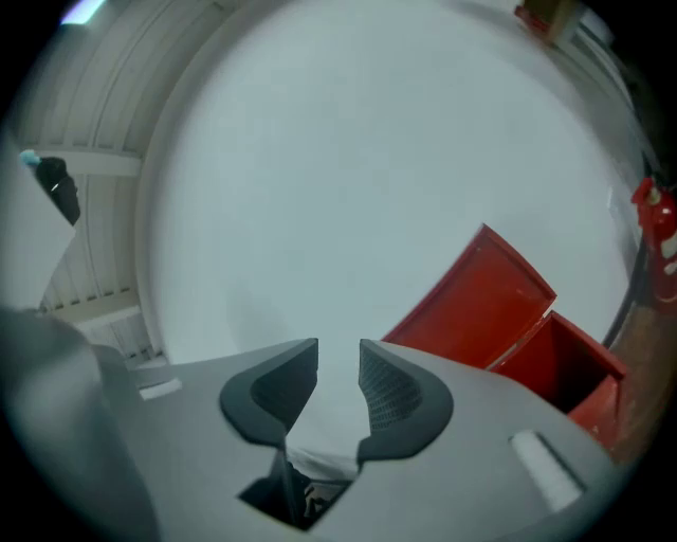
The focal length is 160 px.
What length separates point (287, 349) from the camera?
87 mm

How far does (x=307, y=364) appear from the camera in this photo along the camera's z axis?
96mm

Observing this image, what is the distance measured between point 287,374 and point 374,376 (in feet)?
0.169

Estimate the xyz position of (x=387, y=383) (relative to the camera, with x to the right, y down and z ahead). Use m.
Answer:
(0.026, 0.062, 0.074)

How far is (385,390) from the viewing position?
75 millimetres

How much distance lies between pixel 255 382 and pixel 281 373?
20mm

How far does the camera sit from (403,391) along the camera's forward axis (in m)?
0.062

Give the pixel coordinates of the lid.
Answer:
(477, 307)

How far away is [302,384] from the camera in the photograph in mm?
90

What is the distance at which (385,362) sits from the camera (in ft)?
0.249

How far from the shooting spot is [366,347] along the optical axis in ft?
0.310

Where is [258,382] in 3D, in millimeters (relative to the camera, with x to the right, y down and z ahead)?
(-34, 48, 55)

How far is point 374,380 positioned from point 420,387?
41 mm

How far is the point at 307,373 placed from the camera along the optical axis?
0.096 m
